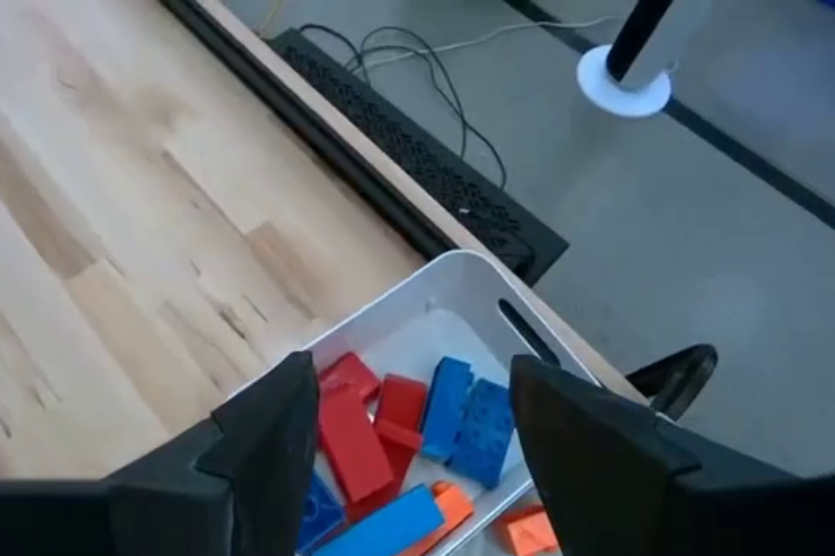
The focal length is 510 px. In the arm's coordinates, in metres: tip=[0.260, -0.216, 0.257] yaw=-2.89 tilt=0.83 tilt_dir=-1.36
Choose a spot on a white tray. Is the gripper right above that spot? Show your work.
White tray: at (434, 320)
Spot straight below the gripper: (371, 478)
Error right in the image ≈ 0.049 m
Error up in the image ≈ 0.117 m
Image right, in the arm's axes = (cos(yaw), sin(yaw)) = (cos(-2.89), sin(-2.89)) = (-0.969, -0.249)
Image up, in the arm's axes = (-sin(yaw), cos(yaw)) = (0.249, -0.969)
Move = error right · image right + error up · image up = 0.049 · (-0.969, -0.249) + 0.117 · (0.249, -0.969) = (-0.018, -0.126) m
New position = tip + move = (0.260, -0.216) + (-0.018, -0.126) = (0.242, -0.342) m
Distance to move = √((-0.018)² + (-0.126)²) = 0.127 m
Lined up (within 0.02 m)? 0.127 ≥ 0.02, so no
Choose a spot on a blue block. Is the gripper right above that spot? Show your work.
Blue block: at (451, 378)
Spot straight below the gripper: (371, 478)
Error right in the image ≈ 0.053 m
Error up in the image ≈ 0.064 m
Image right, in the arm's axes = (cos(yaw), sin(yaw)) = (cos(-2.89), sin(-2.89)) = (-0.969, -0.249)
Image up, in the arm's axes = (-sin(yaw), cos(yaw)) = (0.249, -0.969)
Move = error right · image right + error up · image up = 0.053 · (-0.969, -0.249) + 0.064 · (0.249, -0.969) = (-0.035, -0.075) m
New position = tip + move = (0.260, -0.216) + (-0.035, -0.075) = (0.225, -0.291) m
Distance to move = √((-0.035)² + (-0.075)²) = 0.083 m
Lined up (within 0.02 m)? 0.083 ≥ 0.02, so no
